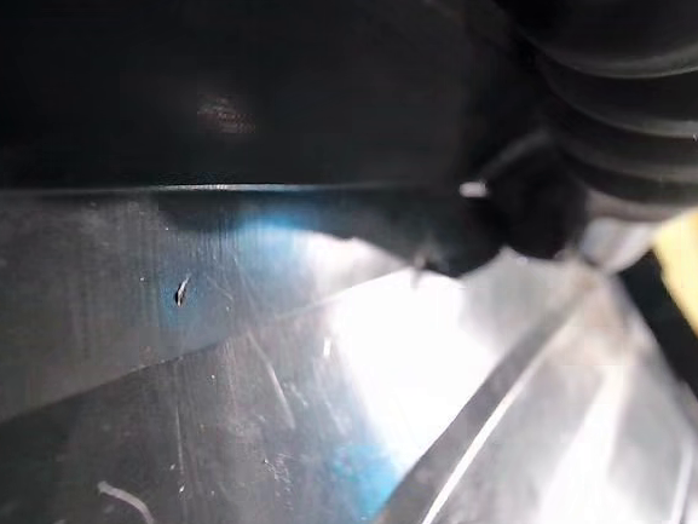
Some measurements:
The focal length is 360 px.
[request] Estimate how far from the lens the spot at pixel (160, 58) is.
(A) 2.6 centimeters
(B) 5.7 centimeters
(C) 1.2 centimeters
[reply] B
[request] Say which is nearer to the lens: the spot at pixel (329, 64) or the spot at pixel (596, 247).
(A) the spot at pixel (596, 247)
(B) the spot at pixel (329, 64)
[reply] B
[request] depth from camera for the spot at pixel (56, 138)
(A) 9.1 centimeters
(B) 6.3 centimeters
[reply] B
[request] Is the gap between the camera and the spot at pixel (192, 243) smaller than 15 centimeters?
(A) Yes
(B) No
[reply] A
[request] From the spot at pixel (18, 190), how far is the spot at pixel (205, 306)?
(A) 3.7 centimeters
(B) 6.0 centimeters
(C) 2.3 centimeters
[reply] A
